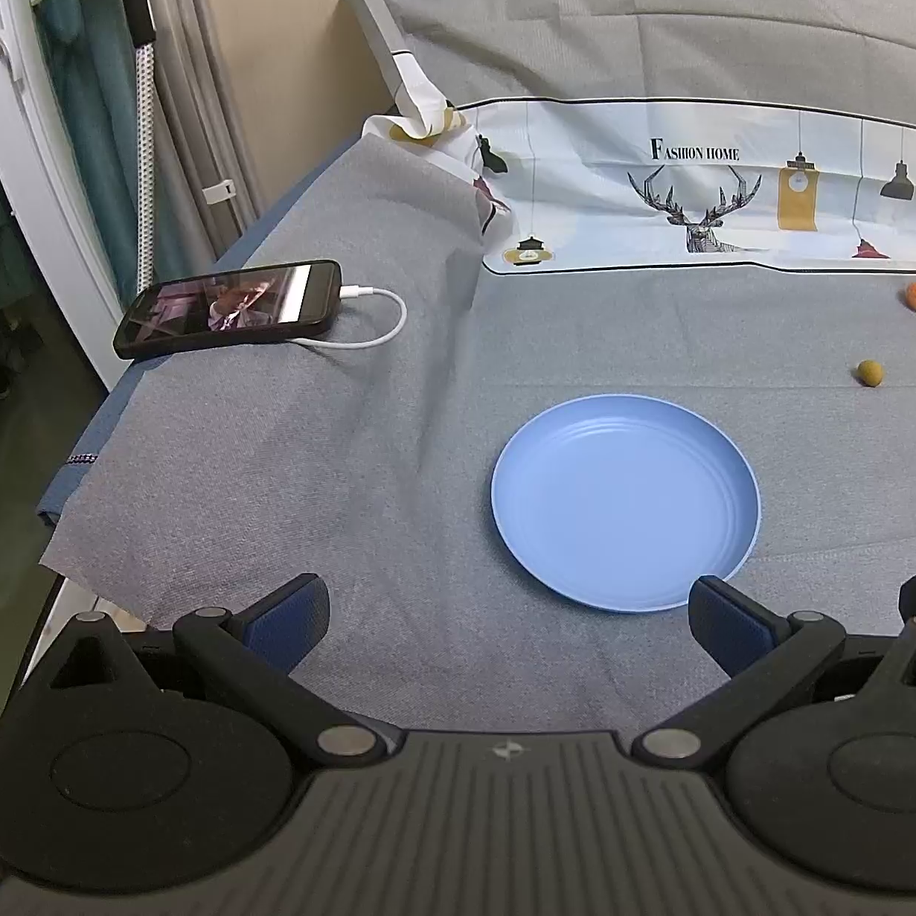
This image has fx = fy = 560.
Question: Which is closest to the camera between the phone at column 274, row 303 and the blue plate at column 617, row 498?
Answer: The phone.

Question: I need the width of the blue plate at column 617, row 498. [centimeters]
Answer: 20.0 cm.

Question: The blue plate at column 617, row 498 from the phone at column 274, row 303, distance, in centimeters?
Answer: 28.5 cm.

